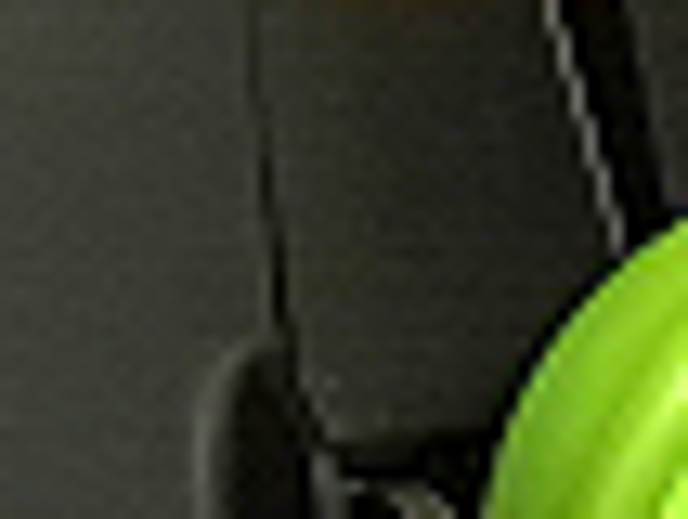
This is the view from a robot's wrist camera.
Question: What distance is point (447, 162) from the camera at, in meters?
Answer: 0.551 m

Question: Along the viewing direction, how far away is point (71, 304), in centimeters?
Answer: 43.1 cm

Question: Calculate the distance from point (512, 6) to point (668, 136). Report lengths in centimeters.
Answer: 10.1 cm

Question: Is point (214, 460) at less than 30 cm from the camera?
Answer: no

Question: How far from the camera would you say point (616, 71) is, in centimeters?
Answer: 57.3 cm

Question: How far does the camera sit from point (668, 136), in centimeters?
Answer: 56.0 cm

